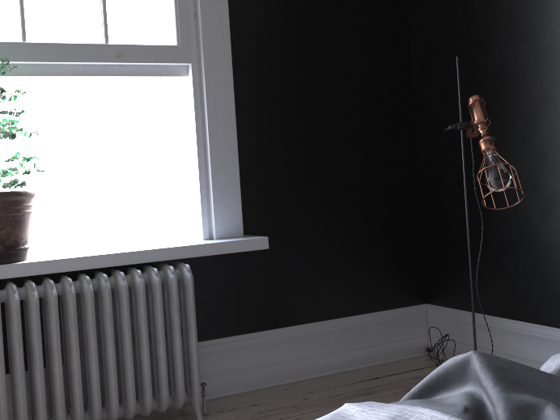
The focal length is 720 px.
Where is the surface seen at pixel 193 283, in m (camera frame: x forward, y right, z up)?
(3.68, -0.44, -0.38)

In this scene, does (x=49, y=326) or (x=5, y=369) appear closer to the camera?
(x=49, y=326)

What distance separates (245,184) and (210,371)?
110 centimetres

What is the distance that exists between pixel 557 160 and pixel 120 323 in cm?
244

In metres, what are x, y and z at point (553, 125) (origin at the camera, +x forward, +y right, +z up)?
(3.90, 1.44, 0.45)

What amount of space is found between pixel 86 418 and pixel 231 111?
1809 millimetres

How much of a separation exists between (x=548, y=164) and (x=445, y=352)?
144 cm

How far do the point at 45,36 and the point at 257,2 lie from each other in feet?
4.31

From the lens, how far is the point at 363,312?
4.66 meters

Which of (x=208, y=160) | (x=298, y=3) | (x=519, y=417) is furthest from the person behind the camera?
(x=298, y=3)

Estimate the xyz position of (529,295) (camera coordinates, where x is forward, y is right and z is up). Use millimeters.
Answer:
(4133, 1391, -478)

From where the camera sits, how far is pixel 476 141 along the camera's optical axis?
14.4 ft

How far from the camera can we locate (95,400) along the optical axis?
11.3 feet

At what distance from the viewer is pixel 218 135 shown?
13.1 feet

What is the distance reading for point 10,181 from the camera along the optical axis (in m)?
3.28

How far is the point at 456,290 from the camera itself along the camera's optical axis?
4642mm

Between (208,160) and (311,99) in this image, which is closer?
(208,160)

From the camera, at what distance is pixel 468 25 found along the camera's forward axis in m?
4.36

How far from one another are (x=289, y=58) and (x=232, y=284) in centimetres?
141

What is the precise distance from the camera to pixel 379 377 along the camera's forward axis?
437cm

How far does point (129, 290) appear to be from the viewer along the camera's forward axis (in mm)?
3699

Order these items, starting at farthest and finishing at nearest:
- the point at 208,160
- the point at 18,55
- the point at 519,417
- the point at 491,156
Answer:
1. the point at 208,160
2. the point at 18,55
3. the point at 491,156
4. the point at 519,417

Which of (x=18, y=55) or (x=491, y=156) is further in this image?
(x=18, y=55)
